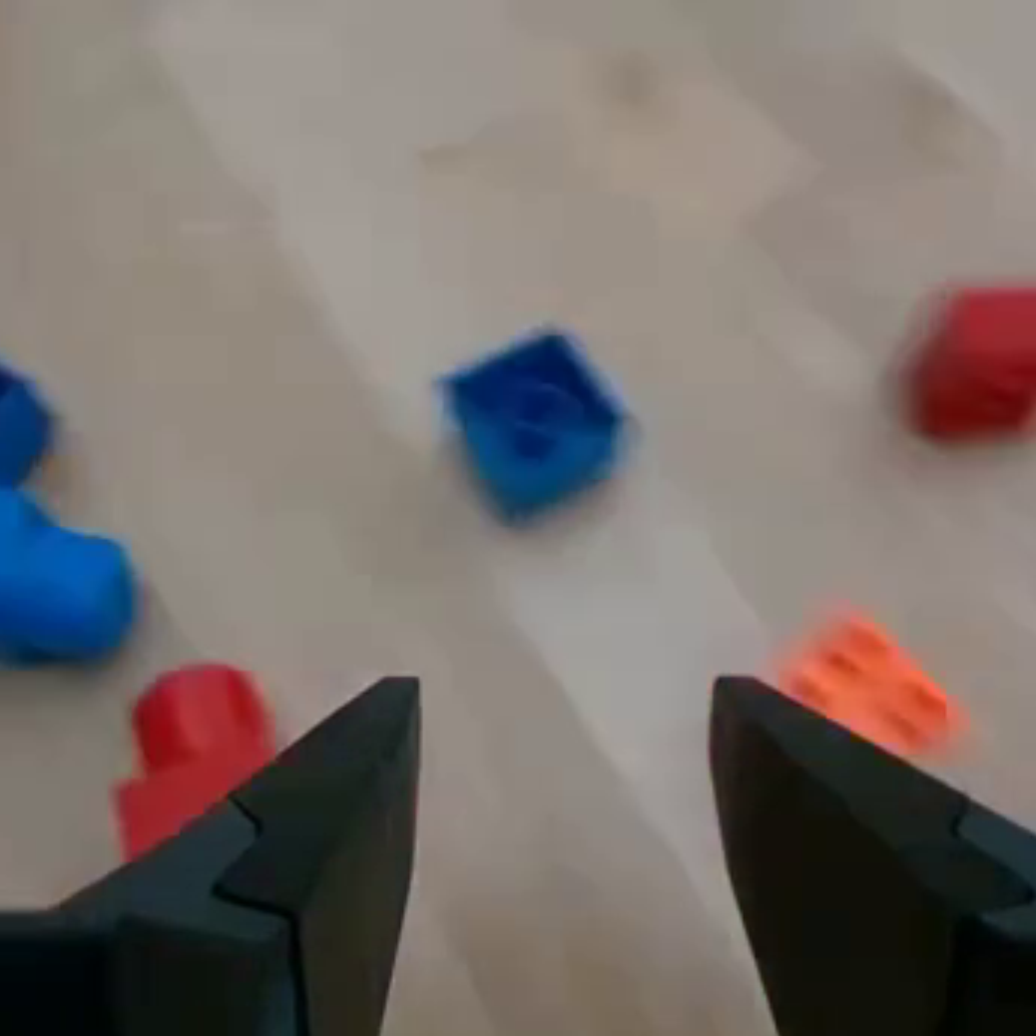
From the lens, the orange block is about 19.2 cm away.
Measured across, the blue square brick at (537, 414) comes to 3.5 cm.
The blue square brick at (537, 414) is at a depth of 22.1 cm.
